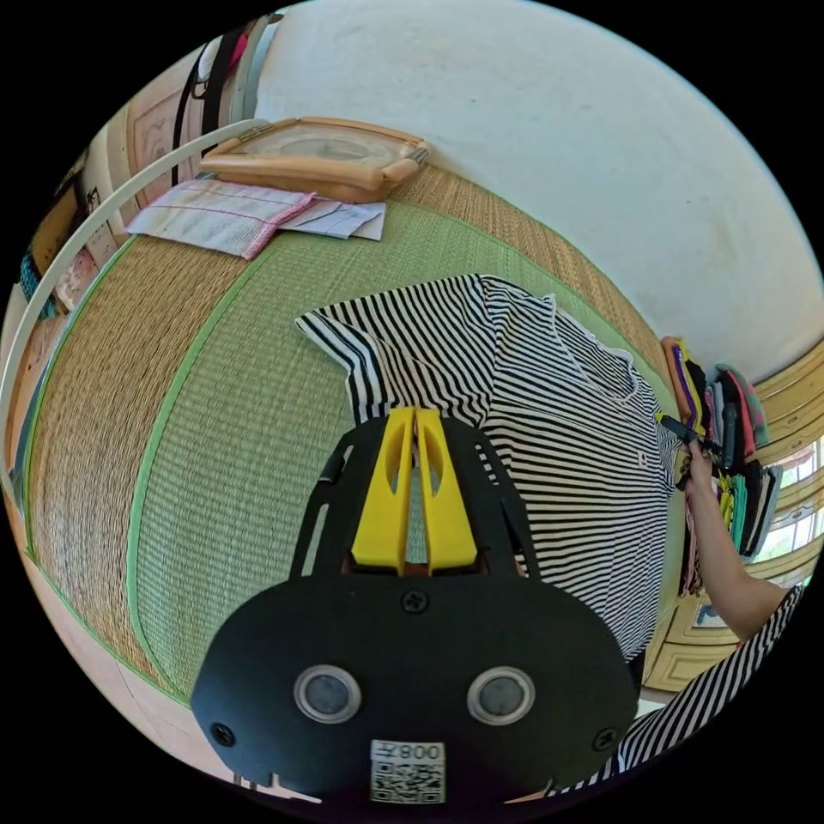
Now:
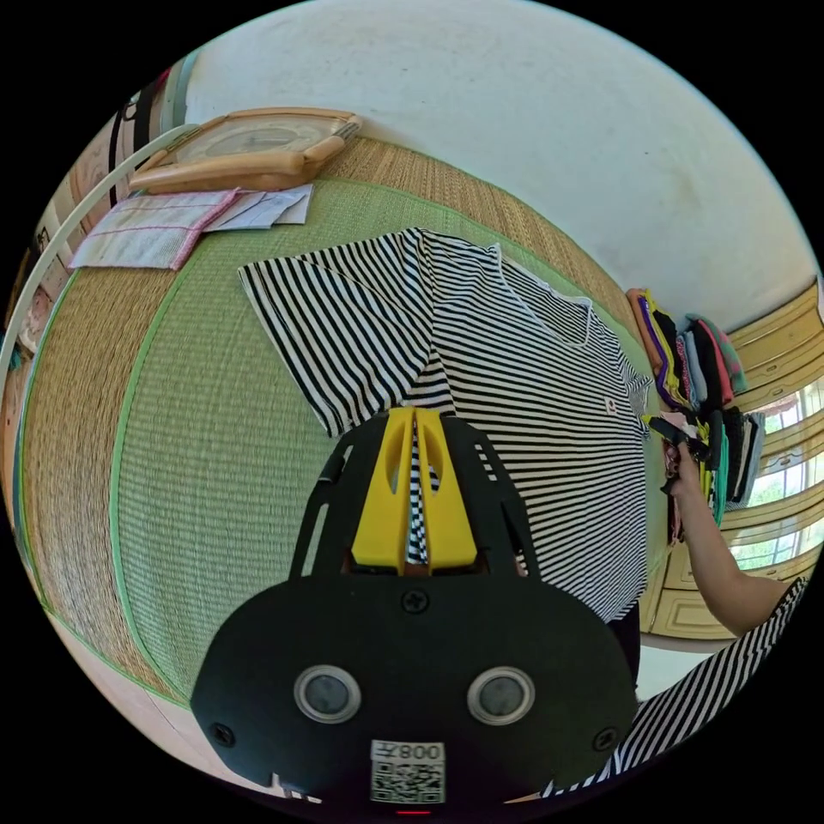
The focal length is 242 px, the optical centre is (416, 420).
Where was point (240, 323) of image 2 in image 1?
[314, 325]
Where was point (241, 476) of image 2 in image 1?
[295, 478]
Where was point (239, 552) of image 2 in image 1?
[277, 554]
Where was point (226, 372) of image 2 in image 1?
[295, 370]
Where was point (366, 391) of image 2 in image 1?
hidden
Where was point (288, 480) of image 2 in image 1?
hidden
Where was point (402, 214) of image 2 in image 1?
[468, 246]
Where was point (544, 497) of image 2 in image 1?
[575, 541]
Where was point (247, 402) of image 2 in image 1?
[314, 405]
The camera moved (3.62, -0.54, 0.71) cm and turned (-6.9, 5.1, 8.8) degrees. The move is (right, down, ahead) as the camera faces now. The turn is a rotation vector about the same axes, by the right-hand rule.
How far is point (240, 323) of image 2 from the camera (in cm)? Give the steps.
In image 1: (314, 325)
Lens distortion: too large to triangulate
Depth ≈ 17.6 cm
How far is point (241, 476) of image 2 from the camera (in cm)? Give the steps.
In image 1: (295, 478)
Lens distortion: too large to triangulate
Depth ≈ 15.7 cm
